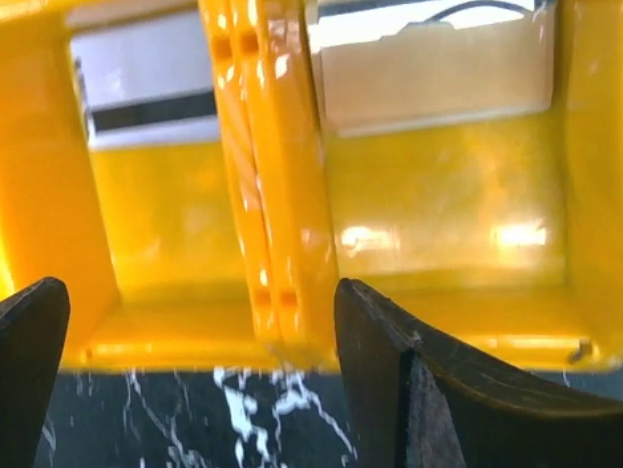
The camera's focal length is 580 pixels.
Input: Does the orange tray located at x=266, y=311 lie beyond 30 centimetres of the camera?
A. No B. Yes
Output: A
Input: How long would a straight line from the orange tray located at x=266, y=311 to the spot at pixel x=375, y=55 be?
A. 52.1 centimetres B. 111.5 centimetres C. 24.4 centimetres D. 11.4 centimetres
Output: D
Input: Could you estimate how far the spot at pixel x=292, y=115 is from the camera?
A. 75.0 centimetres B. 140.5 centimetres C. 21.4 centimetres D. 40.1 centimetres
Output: C
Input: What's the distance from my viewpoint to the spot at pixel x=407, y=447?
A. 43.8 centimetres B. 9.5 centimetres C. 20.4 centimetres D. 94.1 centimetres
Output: B
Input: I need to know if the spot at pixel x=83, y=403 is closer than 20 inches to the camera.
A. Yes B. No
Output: A
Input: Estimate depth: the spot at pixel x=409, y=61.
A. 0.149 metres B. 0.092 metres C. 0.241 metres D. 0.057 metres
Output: C
